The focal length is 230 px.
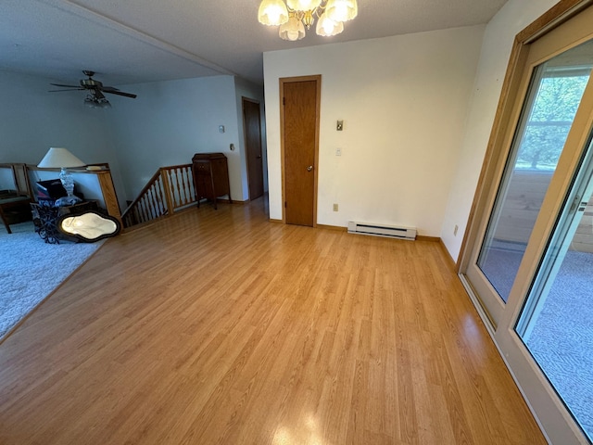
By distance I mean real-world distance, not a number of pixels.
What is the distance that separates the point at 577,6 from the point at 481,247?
1.68m

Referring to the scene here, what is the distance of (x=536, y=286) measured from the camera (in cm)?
134

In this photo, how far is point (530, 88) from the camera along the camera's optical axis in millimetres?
1688

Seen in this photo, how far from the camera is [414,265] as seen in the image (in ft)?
8.43

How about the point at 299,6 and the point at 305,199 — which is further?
the point at 305,199

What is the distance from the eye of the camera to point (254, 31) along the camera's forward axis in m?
2.55

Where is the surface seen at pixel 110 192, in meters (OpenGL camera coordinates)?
(-2.59, 0.42, -3.20)

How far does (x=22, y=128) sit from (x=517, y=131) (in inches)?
287

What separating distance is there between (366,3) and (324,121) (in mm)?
1300

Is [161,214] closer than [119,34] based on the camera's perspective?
No

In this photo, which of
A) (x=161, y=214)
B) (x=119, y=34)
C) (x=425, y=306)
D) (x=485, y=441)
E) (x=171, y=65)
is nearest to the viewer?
(x=485, y=441)

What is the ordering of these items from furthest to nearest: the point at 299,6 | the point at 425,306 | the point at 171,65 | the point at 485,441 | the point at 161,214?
the point at 161,214
the point at 171,65
the point at 425,306
the point at 299,6
the point at 485,441

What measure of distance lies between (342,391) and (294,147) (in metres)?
3.00

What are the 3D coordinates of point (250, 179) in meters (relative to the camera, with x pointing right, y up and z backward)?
(-1.03, 0.97, -5.17)

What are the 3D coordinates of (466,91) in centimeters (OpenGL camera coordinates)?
(192, 148, -259)

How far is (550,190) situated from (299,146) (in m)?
2.70

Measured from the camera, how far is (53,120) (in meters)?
4.68

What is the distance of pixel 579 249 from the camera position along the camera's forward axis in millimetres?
1194

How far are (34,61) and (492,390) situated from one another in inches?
255

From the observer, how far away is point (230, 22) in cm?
234

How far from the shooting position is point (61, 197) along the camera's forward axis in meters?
3.54

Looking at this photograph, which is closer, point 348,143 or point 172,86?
point 348,143

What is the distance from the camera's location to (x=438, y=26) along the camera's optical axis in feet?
7.98
